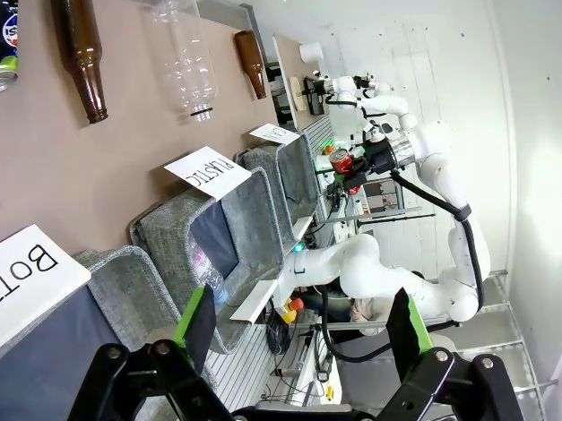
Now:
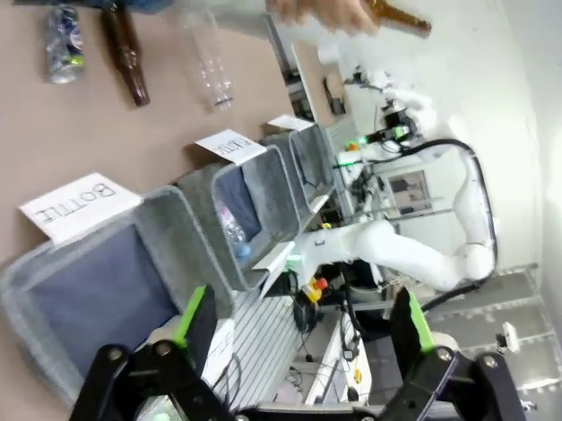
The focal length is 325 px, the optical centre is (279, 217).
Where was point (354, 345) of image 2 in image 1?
[327, 364]
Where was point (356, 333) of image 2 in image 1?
[329, 352]
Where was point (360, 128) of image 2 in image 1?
[337, 129]
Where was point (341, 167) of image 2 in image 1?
[318, 173]
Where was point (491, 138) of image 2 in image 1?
[469, 146]
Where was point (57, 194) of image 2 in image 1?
out of view
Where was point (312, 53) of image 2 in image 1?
[294, 48]
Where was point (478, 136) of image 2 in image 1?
[456, 143]
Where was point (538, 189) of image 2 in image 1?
[513, 199]
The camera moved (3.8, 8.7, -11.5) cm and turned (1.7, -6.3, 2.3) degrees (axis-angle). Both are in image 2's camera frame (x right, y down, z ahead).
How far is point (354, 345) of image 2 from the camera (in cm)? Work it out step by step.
Same point in image 1: (327, 364)
Lens distortion: too large to triangulate
Estimated depth: about 132.8 cm
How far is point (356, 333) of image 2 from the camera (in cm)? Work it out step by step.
Same point in image 1: (329, 352)
Lens distortion: too large to triangulate
Estimated depth: about 143.4 cm
